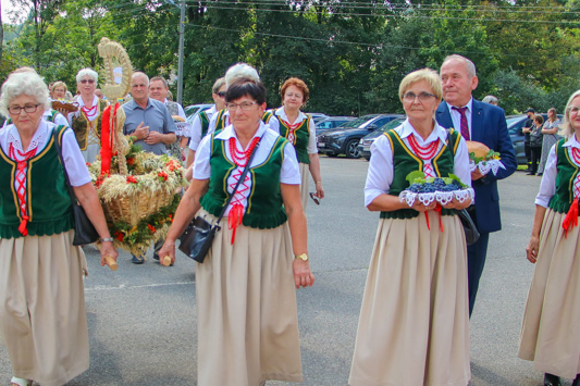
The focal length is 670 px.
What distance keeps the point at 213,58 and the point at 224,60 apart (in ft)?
2.25

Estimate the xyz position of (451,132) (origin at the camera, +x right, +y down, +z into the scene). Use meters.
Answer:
(0.98, -0.37, 4.18)

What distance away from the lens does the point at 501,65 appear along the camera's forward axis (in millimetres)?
50605

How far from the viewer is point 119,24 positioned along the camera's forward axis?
43.0 m

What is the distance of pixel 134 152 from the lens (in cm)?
527

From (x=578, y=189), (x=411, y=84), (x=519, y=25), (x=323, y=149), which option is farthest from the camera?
(x=519, y=25)

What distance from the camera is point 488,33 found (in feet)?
161

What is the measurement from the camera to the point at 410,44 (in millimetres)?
41069

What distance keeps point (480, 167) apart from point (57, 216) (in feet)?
9.19

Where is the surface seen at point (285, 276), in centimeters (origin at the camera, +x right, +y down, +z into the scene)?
(-3, 52, 417)

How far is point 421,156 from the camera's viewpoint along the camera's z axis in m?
4.06

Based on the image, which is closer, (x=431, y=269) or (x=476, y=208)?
(x=431, y=269)

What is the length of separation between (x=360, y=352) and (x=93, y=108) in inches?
183

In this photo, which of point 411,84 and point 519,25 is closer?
point 411,84

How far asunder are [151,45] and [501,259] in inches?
1436

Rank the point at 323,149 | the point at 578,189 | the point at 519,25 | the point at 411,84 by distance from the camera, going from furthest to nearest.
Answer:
the point at 519,25
the point at 323,149
the point at 578,189
the point at 411,84

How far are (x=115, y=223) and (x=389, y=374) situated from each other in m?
2.07

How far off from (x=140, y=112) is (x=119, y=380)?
11.7 ft

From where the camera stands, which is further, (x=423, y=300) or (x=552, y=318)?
(x=552, y=318)

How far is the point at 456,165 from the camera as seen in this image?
422 centimetres

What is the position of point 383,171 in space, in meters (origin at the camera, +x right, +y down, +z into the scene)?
(0.56, -0.13, 4.10)

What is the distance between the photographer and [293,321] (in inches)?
166

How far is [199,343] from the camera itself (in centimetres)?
407
